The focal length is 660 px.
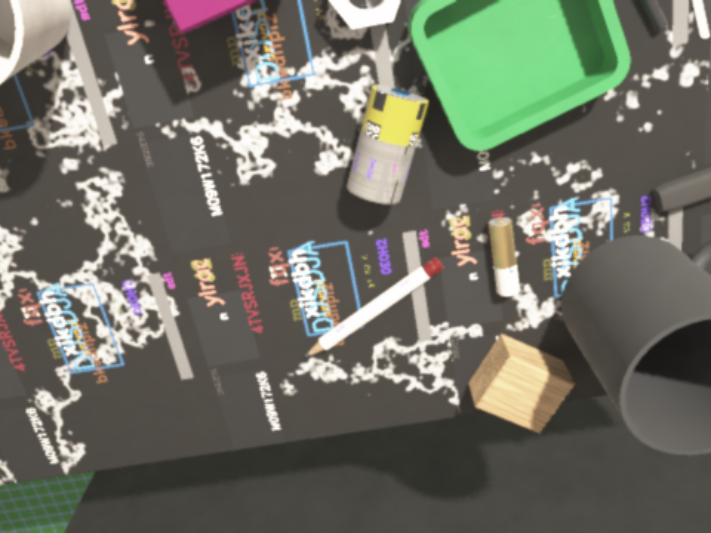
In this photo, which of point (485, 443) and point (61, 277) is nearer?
point (61, 277)

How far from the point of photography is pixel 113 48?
14.91 inches

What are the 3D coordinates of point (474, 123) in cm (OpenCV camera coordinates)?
(7.1, -8.5, 39.5)

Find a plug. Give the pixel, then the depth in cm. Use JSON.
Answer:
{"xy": [699, 185], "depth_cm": 40.2}

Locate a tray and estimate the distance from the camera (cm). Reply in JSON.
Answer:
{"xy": [516, 61], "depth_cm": 38.0}

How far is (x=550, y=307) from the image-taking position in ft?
1.47

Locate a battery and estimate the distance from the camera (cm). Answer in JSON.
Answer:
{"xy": [387, 144], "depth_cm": 36.9}

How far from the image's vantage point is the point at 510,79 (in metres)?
0.38

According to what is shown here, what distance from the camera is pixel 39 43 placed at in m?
0.33

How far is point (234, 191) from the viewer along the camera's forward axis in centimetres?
41.4

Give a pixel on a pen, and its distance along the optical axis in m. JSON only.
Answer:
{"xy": [378, 305], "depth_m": 0.437}

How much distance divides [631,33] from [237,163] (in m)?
0.24

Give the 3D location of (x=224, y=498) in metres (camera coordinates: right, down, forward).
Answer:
(-0.163, 0.288, 0.823)

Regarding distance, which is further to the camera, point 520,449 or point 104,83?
point 520,449

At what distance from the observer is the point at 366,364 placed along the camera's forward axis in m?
0.47

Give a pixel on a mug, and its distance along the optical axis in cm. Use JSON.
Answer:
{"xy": [695, 363], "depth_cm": 42.0}

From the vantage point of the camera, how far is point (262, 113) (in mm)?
394

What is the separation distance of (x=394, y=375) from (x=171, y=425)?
16.9 centimetres

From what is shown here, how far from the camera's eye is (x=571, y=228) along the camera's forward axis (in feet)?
1.40

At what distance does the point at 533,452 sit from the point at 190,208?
56.4cm

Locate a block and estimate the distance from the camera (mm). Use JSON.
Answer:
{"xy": [520, 384], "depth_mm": 437}

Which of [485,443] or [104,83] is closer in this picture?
[104,83]

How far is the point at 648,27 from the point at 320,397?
317mm
